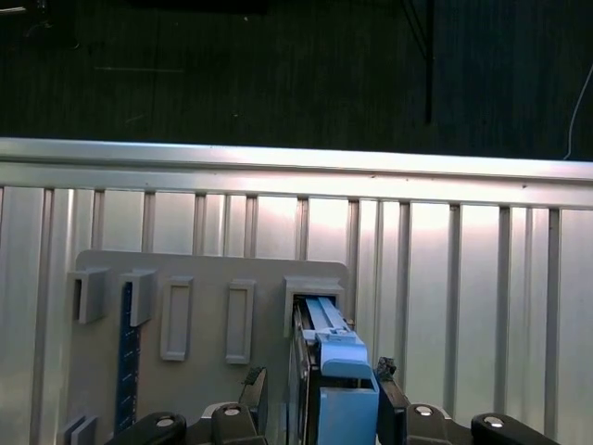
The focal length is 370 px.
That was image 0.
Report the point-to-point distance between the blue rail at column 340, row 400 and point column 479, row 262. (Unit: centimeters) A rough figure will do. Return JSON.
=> {"value_cm": 21}
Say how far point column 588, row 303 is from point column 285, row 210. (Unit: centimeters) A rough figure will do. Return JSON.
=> {"value_cm": 25}
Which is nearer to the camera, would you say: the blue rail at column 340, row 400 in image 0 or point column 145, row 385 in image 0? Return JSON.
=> {"value": "blue rail at column 340, row 400 in image 0"}
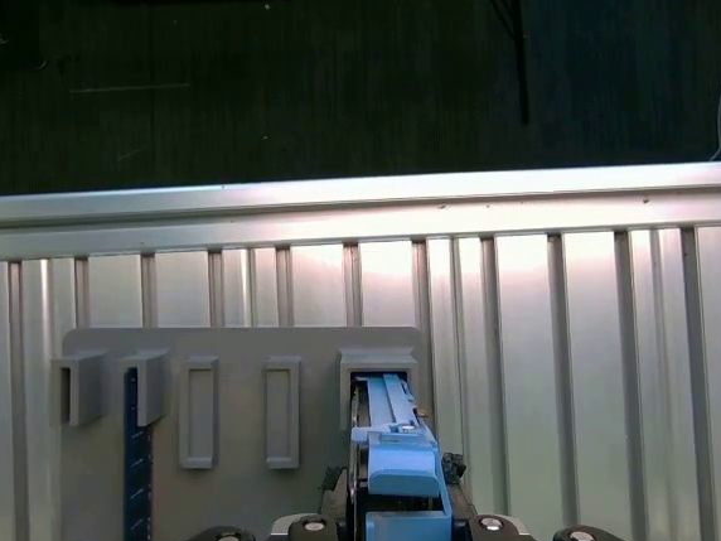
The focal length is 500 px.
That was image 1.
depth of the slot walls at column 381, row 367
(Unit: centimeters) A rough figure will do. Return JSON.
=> {"value_cm": 25}
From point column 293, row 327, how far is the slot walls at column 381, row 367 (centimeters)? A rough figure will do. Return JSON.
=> {"value_cm": 6}
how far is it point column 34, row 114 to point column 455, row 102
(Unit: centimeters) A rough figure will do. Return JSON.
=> {"value_cm": 94}
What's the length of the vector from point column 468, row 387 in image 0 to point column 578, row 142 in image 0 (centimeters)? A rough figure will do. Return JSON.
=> {"value_cm": 117}
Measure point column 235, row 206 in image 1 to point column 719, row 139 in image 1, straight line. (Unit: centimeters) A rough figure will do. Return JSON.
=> {"value_cm": 125}
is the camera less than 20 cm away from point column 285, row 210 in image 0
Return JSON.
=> {"value": false}
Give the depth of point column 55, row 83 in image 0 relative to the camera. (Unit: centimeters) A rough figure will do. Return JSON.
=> {"value_cm": 108}
